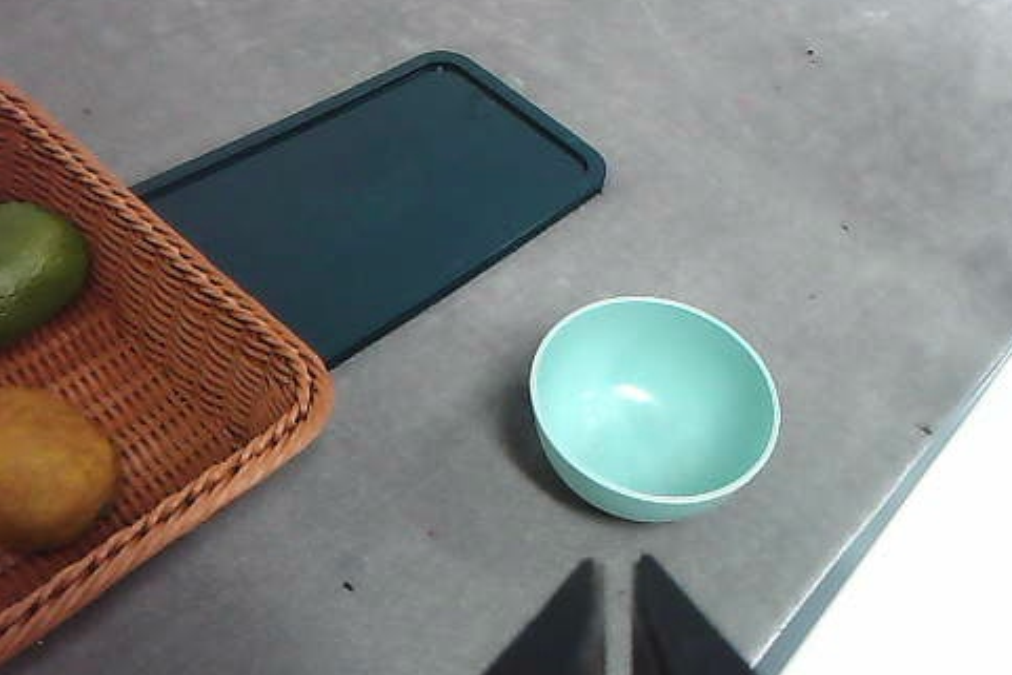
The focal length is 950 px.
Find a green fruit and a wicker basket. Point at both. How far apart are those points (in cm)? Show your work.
Green fruit: pixel (11, 261), depth ≈ 42.3 cm
Wicker basket: pixel (209, 396), depth ≈ 44.5 cm
Offset in the image plane ≈ 9.8 cm
Depth offset = 44.5 - 42.3 = 2.2 cm
Distance = √(offset in the image plane² + depth offset²) = √(9.8² + 2.2²) = 10.0 cm
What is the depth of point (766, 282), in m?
0.588
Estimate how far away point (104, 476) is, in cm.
38.4
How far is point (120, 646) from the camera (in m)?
0.388
